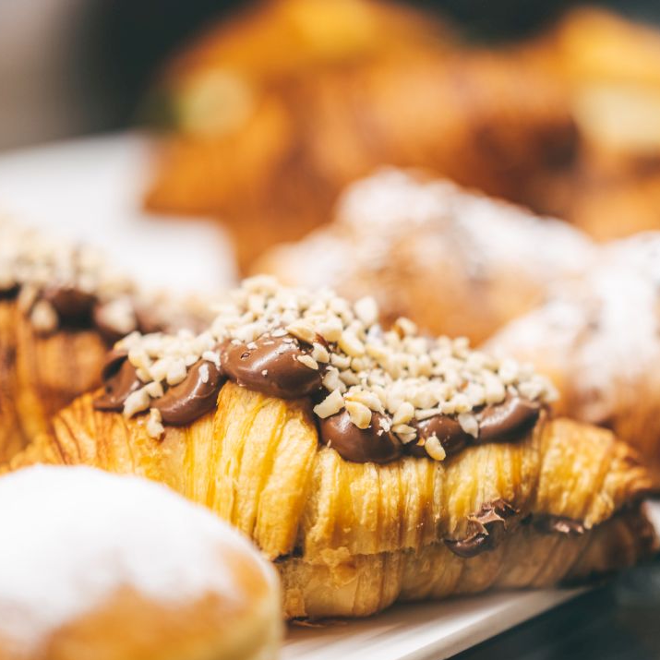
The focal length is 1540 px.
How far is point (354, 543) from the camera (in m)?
0.321
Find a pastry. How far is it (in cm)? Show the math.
Position in the image: (361, 455)
Opposite edges: (81, 398), (649, 526)
Span in the image = √((649 − 81)² + (526 − 398)²) = 582 px
Actual span ≈ 12.5 cm
Distance = focal length × actual span ÷ span in the image = 1540 × 12.5 ÷ 582 = 33.1 cm
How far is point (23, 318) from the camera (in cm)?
36.4
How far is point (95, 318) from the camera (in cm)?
36.4
